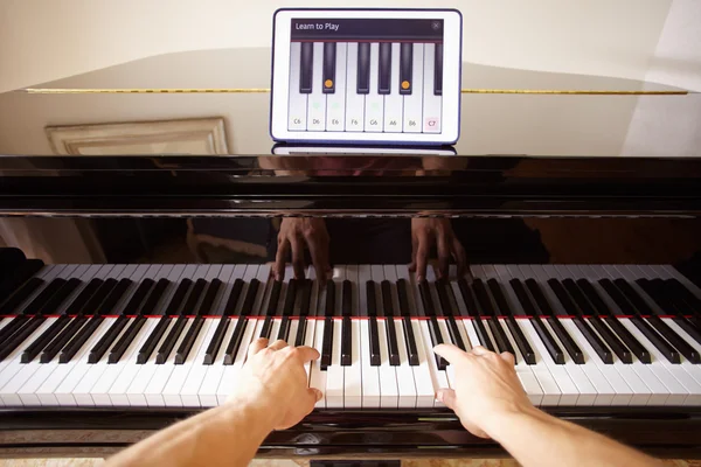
The depth at the tablet computer is 69.4 cm.
From the lens, the gold stripe on piano is about 86.9 cm away.
Given pixel (12, 132) and pixel (501, 397), the farther one from the lens is pixel (12, 132).
The camera is separated from pixel (663, 23) by 112.2 cm.
In camera coordinates, pixel (208, 7) has a depth of 116.7 cm.
The tablet computer located at (366, 76) and the gold stripe on piano located at (188, 92) are 35.4 cm apart.
Measured point to point, pixel (501, 397) and pixel (663, 23) are 100.2 cm apart.
